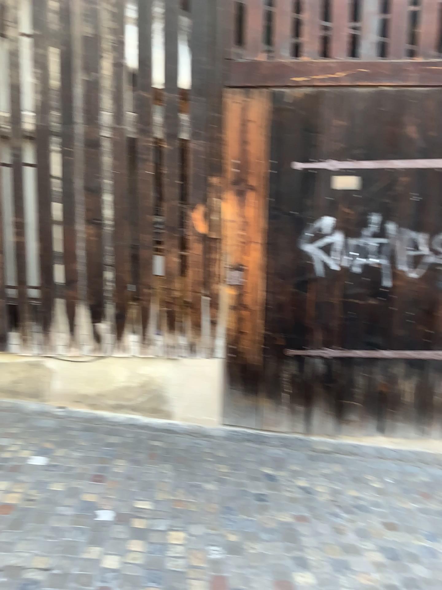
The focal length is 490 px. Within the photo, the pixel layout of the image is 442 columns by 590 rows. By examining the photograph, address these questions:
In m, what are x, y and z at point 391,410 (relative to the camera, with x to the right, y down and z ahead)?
(1.30, 0.90, 3.77)

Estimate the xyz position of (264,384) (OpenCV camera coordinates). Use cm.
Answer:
(33, 71, 378)

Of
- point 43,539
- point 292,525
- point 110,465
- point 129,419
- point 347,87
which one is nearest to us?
point 43,539

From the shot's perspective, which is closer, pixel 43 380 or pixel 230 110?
pixel 230 110

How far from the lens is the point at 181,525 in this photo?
2580 mm

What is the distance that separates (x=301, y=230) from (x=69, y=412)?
224 centimetres

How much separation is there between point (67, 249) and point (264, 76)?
1.91 m

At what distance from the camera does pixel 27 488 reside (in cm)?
272

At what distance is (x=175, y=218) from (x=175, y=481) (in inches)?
71.3

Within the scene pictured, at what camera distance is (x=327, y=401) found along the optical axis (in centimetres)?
378

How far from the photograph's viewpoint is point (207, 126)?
3.54 metres

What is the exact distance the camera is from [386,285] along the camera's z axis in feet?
11.9

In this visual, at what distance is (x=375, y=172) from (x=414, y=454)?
6.98 ft

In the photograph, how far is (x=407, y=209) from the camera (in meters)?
3.53

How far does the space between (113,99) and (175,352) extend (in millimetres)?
1914

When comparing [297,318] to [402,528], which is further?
[297,318]

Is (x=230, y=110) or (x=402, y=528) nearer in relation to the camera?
(x=402, y=528)

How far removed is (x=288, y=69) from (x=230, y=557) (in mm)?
3071

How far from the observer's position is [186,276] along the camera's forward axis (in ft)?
12.1

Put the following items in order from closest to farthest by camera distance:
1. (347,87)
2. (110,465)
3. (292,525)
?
(292,525) < (110,465) < (347,87)

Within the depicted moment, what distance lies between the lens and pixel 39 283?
3760 mm

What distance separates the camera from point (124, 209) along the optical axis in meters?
3.63

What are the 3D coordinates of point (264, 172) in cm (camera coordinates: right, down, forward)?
(31, -87, 355)
